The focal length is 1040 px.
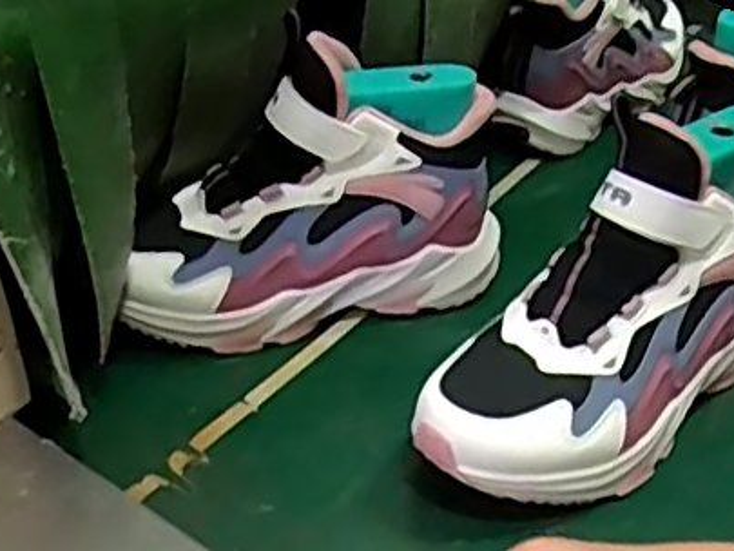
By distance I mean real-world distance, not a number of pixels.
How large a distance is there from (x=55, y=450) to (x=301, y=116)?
0.22 meters

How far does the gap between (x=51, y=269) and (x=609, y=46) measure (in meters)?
0.48

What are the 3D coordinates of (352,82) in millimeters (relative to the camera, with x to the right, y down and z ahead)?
(-8, -109, 583)

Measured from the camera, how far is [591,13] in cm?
76.9

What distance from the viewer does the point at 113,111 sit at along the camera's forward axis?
0.50 m

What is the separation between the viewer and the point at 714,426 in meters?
0.56

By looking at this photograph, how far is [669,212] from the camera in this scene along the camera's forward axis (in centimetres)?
50.6

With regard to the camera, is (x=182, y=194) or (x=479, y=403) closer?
(x=479, y=403)

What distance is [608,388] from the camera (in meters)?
0.51

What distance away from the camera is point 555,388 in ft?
1.65

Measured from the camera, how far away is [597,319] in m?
0.51

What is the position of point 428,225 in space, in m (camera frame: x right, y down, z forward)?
(0.036, -0.029, 0.612)

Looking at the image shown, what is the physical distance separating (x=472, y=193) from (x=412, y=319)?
0.285 ft

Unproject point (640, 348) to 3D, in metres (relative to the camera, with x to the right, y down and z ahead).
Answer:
(0.136, 0.037, 0.515)

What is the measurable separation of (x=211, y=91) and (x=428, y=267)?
16.4 cm

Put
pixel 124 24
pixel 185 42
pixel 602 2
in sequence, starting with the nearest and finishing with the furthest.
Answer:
pixel 124 24, pixel 185 42, pixel 602 2

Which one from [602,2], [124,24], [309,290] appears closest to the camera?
[124,24]

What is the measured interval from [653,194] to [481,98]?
0.14 m

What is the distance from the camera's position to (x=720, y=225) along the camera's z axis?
52.3cm

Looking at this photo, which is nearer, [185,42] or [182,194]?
[185,42]

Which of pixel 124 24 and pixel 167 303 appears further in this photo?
pixel 167 303

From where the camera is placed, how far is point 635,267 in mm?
515

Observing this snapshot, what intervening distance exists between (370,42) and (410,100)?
9.5 cm
